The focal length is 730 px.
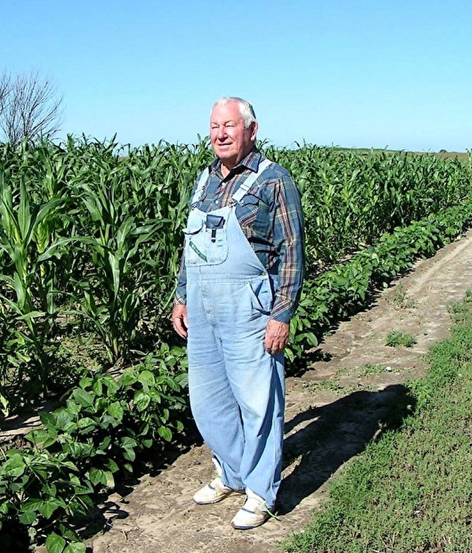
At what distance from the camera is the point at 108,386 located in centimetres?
435

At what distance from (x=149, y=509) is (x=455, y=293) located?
6212mm

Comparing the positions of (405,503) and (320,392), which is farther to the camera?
(320,392)

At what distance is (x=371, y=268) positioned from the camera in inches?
357

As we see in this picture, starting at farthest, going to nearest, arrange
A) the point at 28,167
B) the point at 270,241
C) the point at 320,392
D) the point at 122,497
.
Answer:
1. the point at 28,167
2. the point at 320,392
3. the point at 122,497
4. the point at 270,241

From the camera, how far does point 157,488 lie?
4.12m

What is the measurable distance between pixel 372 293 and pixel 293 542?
5.85 meters

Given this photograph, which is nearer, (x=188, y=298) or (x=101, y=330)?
(x=188, y=298)

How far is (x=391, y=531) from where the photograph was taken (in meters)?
3.51

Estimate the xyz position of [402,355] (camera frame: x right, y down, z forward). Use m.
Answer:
(1.48, 0.71, 6.55)

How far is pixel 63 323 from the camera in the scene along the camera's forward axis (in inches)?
260

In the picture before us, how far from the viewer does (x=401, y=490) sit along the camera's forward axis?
3.90 meters

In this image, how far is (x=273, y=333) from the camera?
3.34 meters

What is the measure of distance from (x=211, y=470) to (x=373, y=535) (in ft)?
3.86

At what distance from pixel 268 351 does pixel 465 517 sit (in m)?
1.32

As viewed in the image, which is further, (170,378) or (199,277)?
(170,378)

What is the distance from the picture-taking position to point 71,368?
554 centimetres

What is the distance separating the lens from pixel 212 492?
3.91 meters

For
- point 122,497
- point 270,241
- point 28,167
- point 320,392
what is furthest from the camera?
point 28,167

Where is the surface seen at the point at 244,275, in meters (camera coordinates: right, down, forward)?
(0.04, 0.00, 3.33)

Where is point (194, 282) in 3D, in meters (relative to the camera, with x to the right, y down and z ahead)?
(-0.20, 0.03, 3.48)

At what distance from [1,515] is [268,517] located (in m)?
1.29

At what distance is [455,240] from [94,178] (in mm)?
8246
